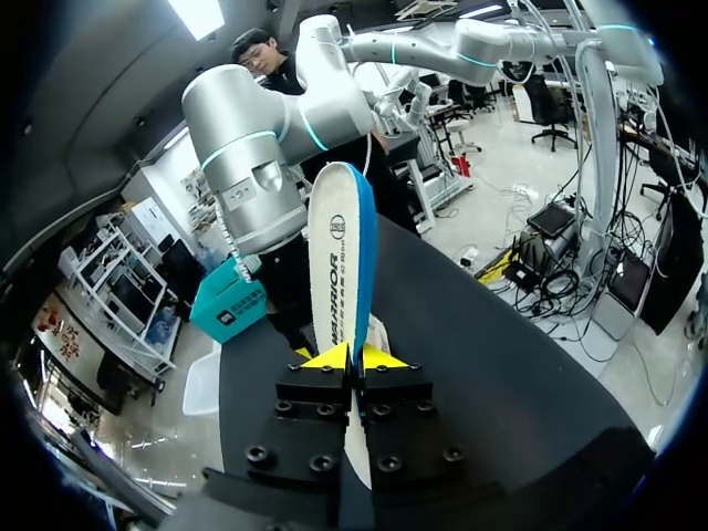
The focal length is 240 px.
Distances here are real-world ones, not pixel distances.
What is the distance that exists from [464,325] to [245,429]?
20.36 inches

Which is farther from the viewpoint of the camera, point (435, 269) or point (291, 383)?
point (435, 269)

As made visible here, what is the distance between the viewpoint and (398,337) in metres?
0.416

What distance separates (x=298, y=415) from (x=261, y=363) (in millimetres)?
546

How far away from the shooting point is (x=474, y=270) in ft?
4.403

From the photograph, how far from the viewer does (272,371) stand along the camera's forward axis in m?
0.486

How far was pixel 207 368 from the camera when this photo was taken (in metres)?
0.872

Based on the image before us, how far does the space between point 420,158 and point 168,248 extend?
3.283 metres

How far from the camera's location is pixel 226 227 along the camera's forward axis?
0.236m

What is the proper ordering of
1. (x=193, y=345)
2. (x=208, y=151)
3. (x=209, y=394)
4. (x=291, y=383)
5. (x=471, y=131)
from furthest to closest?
(x=471, y=131) > (x=193, y=345) > (x=209, y=394) > (x=208, y=151) > (x=291, y=383)

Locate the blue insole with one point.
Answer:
(343, 254)

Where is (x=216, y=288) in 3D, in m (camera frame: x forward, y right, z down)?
(0.774, -0.532, 0.106)

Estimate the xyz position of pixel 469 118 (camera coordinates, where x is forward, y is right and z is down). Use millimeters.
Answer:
(3627, 2251, -2805)

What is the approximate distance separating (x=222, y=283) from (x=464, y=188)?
199.9 centimetres

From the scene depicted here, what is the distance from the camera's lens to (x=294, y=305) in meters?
0.274

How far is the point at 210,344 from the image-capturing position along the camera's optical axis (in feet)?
6.953

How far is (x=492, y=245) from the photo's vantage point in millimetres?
1410

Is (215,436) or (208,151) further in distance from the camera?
(215,436)
